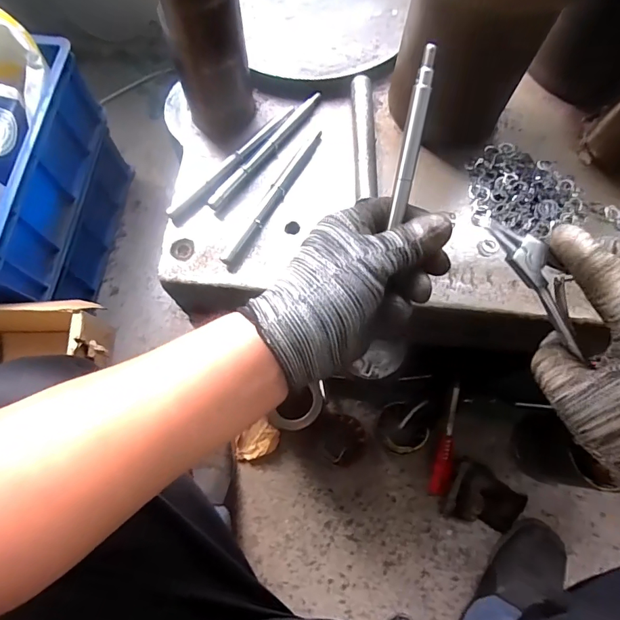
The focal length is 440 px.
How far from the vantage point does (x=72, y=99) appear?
704 mm

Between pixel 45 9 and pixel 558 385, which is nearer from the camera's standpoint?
pixel 558 385

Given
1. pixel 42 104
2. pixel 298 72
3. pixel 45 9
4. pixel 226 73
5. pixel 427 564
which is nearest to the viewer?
pixel 226 73

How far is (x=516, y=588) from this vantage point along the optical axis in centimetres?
63.9

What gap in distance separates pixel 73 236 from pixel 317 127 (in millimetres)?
508

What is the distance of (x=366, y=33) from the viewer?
461 millimetres

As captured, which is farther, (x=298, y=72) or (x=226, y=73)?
(x=298, y=72)

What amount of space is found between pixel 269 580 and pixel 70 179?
0.731 m

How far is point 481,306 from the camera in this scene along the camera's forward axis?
15.43 inches

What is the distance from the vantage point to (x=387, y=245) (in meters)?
0.269

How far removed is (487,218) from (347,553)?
58.7 centimetres

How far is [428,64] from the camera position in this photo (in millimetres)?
269

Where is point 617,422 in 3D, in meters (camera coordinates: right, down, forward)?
(0.164, 0.060, 0.235)

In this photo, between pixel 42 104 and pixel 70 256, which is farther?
pixel 70 256

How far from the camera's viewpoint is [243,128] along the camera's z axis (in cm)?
44.2

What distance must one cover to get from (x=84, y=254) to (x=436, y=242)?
742 millimetres

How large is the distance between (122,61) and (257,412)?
1.226 m

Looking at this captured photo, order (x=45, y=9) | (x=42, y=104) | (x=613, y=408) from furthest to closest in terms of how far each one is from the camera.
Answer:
(x=45, y=9) > (x=42, y=104) > (x=613, y=408)

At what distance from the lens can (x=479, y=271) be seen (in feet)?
1.314

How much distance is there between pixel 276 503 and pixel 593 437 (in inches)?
23.85

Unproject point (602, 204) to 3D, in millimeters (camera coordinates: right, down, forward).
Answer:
(280, -101, 423)

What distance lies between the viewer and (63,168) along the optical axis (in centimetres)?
71.0

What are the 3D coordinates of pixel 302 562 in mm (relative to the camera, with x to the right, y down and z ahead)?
(-13, 409, 717)
